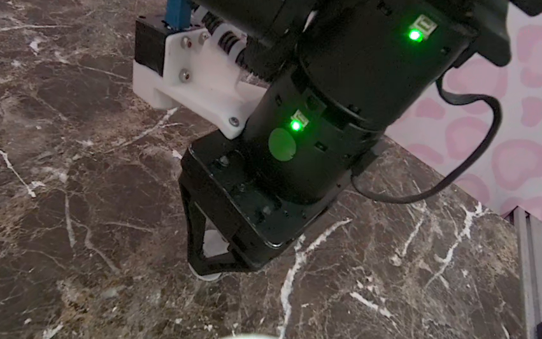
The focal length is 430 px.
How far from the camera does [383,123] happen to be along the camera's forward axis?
183 mm

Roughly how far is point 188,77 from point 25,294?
0.498 ft

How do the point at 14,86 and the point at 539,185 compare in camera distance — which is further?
the point at 539,185

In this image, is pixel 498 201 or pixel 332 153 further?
pixel 498 201

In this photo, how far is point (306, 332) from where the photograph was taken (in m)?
0.311

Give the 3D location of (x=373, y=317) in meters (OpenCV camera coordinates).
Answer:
(0.083, 0.114, 0.353)

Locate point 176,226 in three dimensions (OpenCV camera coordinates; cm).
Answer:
(-7.5, 4.2, 32.6)

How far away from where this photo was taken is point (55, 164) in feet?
1.038

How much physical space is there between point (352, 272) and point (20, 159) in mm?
280

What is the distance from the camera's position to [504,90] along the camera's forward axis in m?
0.589

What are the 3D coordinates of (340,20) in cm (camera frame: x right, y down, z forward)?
(2.5, -5.2, 16.7)

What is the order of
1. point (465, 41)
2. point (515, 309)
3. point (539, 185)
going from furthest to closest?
point (539, 185), point (515, 309), point (465, 41)

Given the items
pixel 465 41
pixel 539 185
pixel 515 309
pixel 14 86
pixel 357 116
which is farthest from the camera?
pixel 539 185

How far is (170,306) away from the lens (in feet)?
0.907

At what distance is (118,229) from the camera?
0.983 ft

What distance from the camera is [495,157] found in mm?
623

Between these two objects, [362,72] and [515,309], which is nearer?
[362,72]

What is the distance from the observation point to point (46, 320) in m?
0.235

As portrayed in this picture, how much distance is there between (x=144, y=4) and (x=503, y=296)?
53.3cm

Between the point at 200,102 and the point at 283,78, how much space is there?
52mm

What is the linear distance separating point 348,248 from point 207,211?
22.0cm

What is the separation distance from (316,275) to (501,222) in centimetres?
34.1

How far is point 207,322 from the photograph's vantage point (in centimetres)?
28.0
